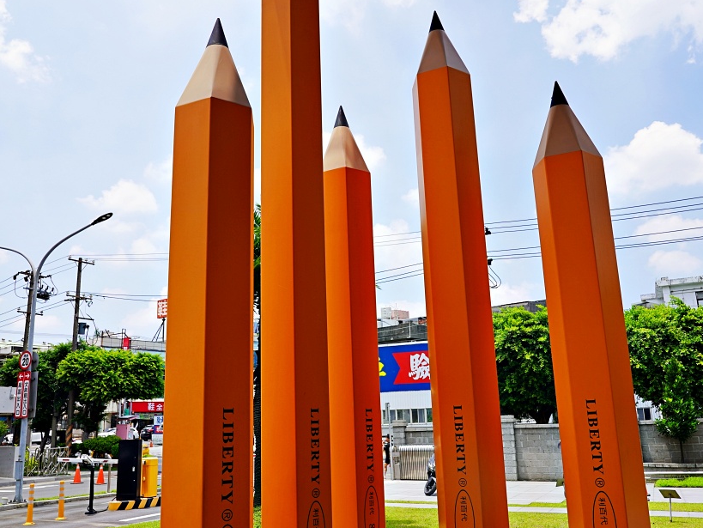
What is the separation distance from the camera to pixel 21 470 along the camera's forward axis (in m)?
20.0

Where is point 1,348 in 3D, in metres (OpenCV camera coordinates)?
(-42.20, 10.09, 72.06)

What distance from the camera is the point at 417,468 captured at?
25416 mm

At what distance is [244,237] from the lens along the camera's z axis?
450cm

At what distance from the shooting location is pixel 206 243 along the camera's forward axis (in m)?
4.26

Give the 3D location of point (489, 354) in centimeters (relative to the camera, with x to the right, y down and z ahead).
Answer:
(138, 89, 600)

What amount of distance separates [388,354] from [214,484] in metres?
24.2

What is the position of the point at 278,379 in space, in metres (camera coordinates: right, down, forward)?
(-0.59, 0.93, 4.83)

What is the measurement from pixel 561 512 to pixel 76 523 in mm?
12650

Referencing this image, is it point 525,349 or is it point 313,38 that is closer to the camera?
point 313,38

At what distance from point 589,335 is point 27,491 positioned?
1008 inches

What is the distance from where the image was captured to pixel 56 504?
20548 mm

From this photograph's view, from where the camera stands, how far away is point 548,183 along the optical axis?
595cm

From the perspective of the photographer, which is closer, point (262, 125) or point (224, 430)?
point (224, 430)

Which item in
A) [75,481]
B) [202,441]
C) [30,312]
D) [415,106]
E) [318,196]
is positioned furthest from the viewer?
[75,481]

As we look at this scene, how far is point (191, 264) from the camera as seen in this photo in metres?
4.29

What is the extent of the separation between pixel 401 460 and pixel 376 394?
803 inches

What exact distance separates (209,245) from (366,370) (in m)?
2.79

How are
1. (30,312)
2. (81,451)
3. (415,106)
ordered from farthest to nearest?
(81,451)
(30,312)
(415,106)

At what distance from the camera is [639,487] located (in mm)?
5469

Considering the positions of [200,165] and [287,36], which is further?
[287,36]

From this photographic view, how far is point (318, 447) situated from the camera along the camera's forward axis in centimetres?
483

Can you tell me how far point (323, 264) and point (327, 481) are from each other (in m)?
1.76
